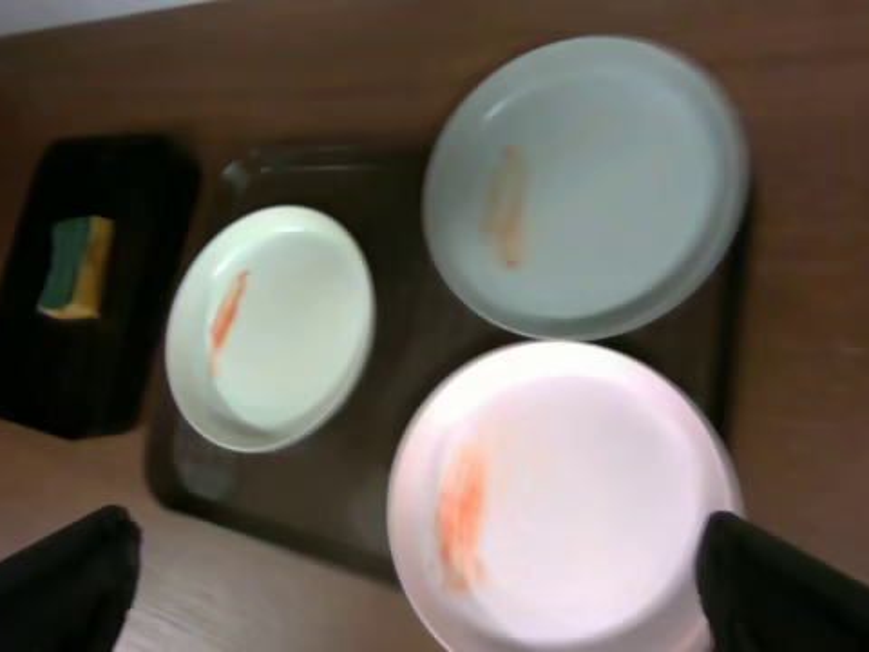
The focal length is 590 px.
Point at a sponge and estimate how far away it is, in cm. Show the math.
Position in the image: (84, 234)
Edges: (66, 320), (84, 218)
Apparent size = √((84 - 66)² + (320 - 218)²) = 104 px
Actual size ≈ 9.6 cm
Distance = focal length · actual size / apparent size = 590 · 9.6 / 104 = 54.5 cm
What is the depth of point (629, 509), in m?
0.321
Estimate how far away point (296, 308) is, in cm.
45.2
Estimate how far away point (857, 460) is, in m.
0.290
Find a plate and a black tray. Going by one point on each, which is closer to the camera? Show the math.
Plate: pixel (587, 182), depth ≈ 36.7 cm
Black tray: pixel (60, 372), depth ≈ 55.0 cm
Comparison: 36.7 < 55.0
Closer: plate
